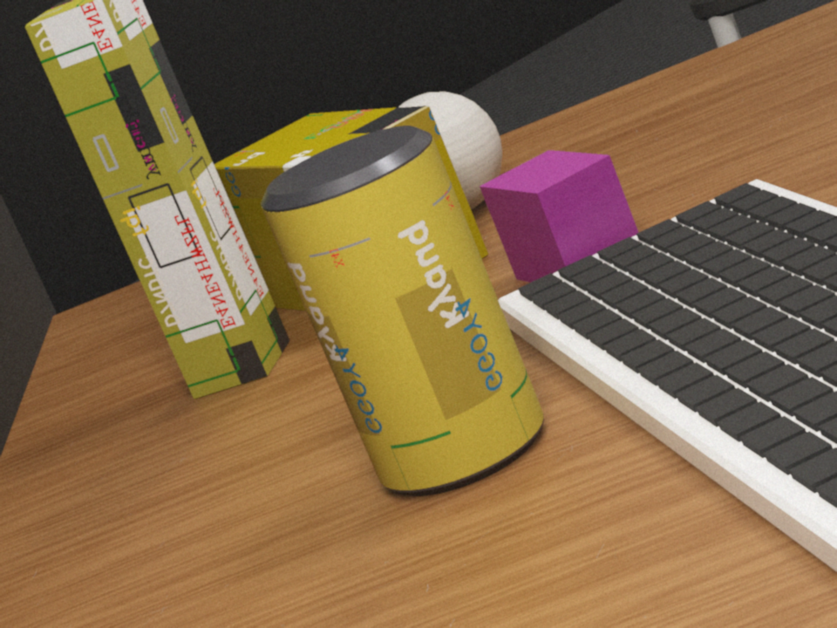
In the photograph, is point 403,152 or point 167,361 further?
point 167,361

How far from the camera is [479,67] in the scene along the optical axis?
504.9 centimetres

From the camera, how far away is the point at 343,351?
0.738 meters

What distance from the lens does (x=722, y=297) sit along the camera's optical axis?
776 millimetres

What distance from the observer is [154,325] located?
3.735 feet

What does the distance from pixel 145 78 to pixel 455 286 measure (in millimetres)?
263

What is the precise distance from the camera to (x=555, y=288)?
865mm

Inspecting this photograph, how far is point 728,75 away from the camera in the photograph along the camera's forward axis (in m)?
1.165

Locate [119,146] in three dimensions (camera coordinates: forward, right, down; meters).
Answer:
(0.937, -0.135, -0.076)

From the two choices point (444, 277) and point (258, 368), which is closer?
point (444, 277)

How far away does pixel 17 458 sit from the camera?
1001 millimetres

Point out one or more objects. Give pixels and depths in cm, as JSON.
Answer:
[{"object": "box", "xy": [161, 190], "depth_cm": 94.2}]

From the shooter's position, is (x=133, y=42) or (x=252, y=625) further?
(x=133, y=42)

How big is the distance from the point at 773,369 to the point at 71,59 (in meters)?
0.382

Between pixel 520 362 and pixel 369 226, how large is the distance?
0.277ft

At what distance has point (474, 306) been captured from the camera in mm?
736

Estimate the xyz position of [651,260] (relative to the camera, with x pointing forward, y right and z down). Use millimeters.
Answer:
(851, 96, -22)

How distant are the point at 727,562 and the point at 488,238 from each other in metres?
0.447
